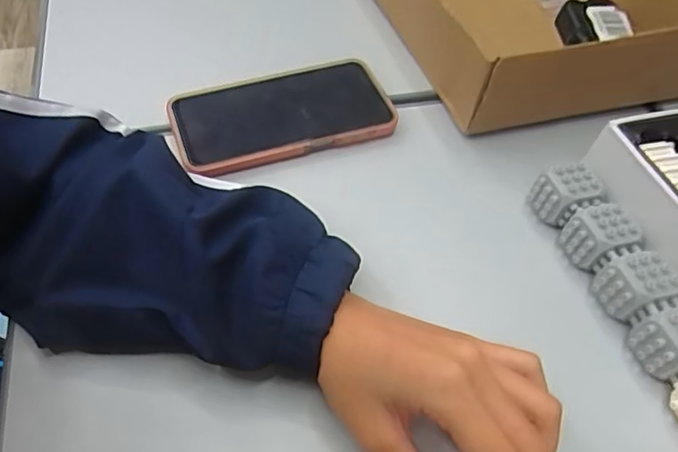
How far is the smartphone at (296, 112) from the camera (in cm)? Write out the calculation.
Edges: (176, 147), (389, 97)
Physical span across the line of sight ≈ 17.0 cm
Span in pixels = √((389 − 176)² + (147 − 97)²) = 219 px
Focal length ≈ 540 px
Distance from the camera = focal length × physical span ÷ span in pixels = 540 × 17.0 ÷ 219 = 41.9 cm
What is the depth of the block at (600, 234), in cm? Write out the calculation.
Edges: (562, 252), (628, 216)
Physical span across the line of sight ≈ 4.7 cm
Span in pixels = √((628 − 562)² + (252 − 216)²) = 75 px
Distance from the camera = focal length × physical span ÷ span in pixels = 540 × 4.7 ÷ 75 = 33.8 cm
